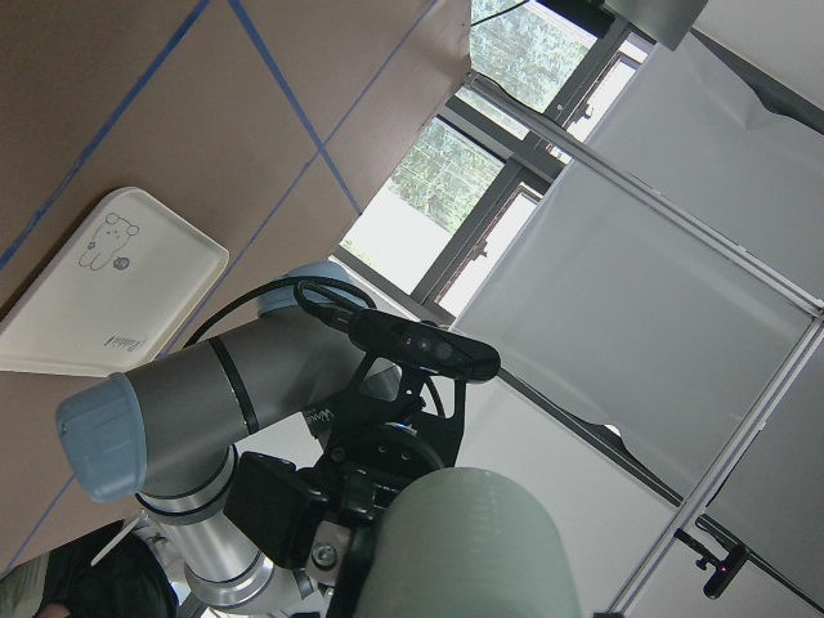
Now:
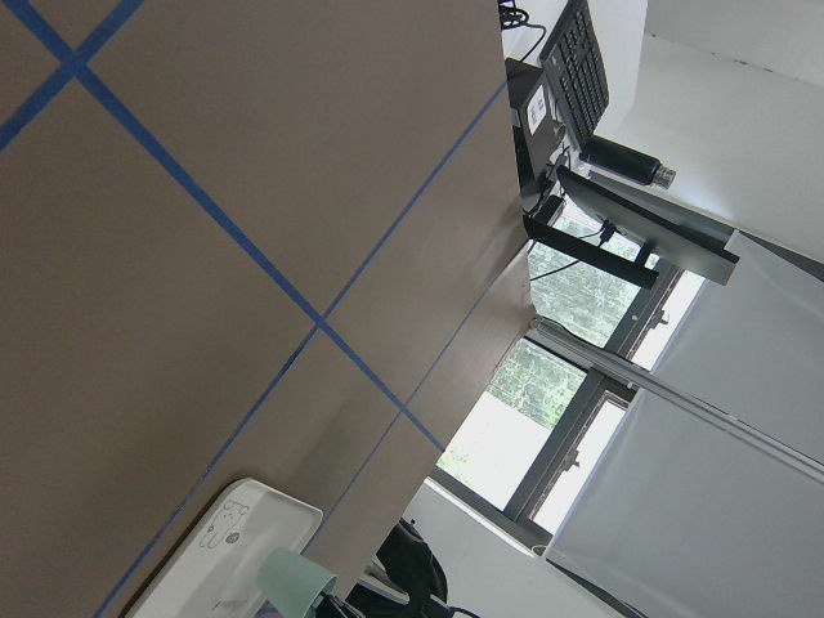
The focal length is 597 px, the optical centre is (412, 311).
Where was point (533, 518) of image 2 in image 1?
[439, 302]
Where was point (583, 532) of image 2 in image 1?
[485, 315]
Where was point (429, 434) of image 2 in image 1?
[347, 190]
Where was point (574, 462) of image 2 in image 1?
[482, 252]
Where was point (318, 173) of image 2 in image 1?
out of view
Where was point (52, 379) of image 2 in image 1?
out of view
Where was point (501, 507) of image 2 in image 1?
[408, 292]
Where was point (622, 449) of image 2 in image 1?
[530, 240]
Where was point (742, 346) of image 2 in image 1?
[658, 145]
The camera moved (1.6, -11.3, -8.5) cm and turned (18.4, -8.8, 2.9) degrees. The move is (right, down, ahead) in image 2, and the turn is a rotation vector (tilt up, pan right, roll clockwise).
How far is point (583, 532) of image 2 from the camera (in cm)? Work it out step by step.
Same point in image 1: (485, 315)
Lens distortion: small
Corrected for the turn = (485, 315) rotated by (-18.4, 8.8, -2.9) degrees = (594, 511)
Parallax in y = 511 - 532 = -21 px
Pixels from centre = 511 - 311 = 200 px
Depth = (focal length * move down - pixels from centre * move ahead) / parallax = (597 * (-11.3) - 200 * (-8.5)) / (-21) = (-6746.1 - (-1700)) / (-21) = -5046.1 / (-21) = 240.3 cm
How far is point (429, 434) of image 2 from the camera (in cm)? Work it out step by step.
Same point in image 1: (347, 190)
Lens distortion: small
Corrected for the turn = (347, 190) rotated by (-18.4, 8.8, -2.9) degrees = (439, 385)
Parallax in y = 385 - 434 = -49 px
Pixels from centre = 385 - 311 = 74 px
Depth = (focal length * move down - pixels from centre * move ahead) / parallax = (597 * (-11.3) - 74 * (-8.5)) / (-49) = (-6746.1 - (-629)) / (-49) = -6117.1 / (-49) = 124.8 cm
